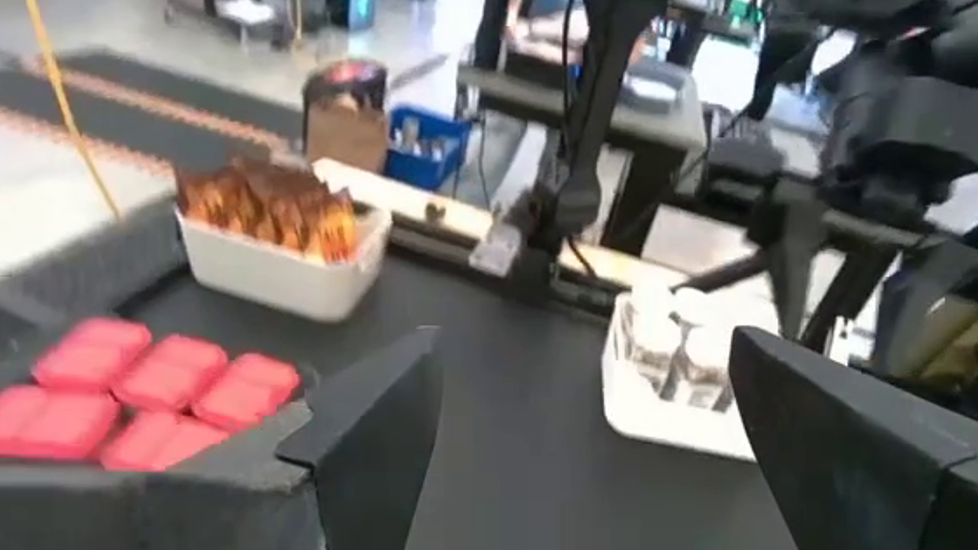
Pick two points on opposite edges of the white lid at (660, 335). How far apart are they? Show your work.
Real size ≈ 4.8 cm
Endpoints: (632, 335), (681, 335)
Size in pixels = 681 − 632 = 49 px
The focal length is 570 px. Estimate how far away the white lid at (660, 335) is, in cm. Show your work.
Distance from the camera = focal length × real size / size in pixels = 570 × 4.8 / 49 = 55.8 cm
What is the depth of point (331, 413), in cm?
7.2
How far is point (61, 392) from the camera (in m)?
0.373
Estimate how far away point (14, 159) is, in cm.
227.9
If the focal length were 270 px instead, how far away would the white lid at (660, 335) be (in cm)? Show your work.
Distance from the camera = focal length × real size / size in pixels = 270 × 4.8 / 49 = 26.4 cm
